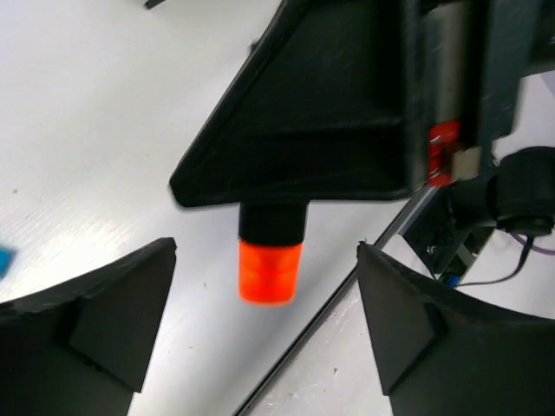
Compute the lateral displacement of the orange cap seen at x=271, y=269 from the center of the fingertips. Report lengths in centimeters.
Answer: right 0.4
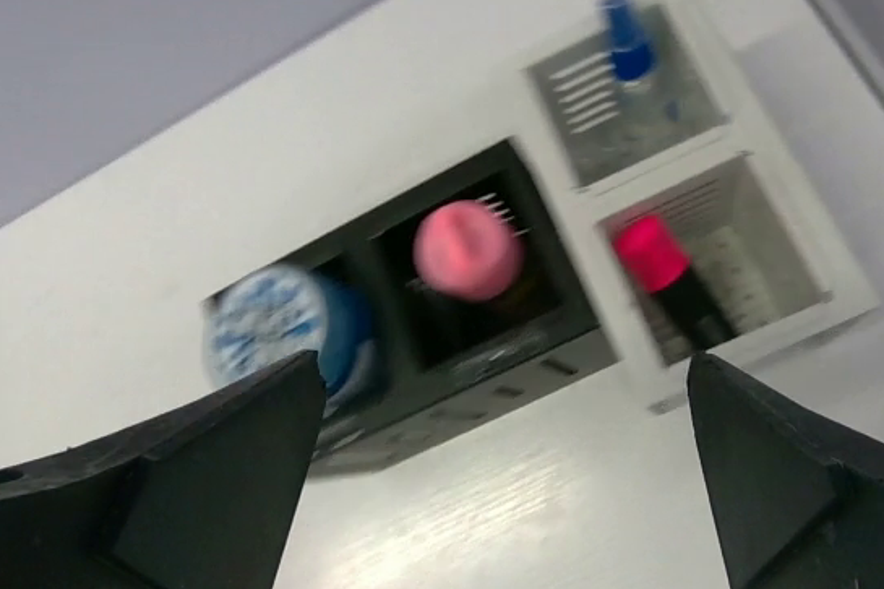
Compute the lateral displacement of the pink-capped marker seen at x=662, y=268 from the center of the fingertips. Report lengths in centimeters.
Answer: right 7.1
